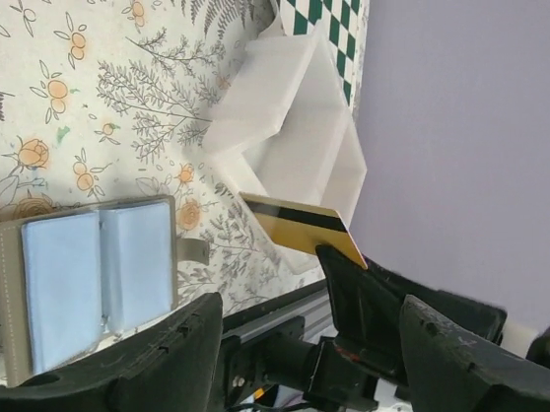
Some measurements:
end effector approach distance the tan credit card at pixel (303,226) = 10 cm
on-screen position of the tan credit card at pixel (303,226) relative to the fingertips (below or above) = above
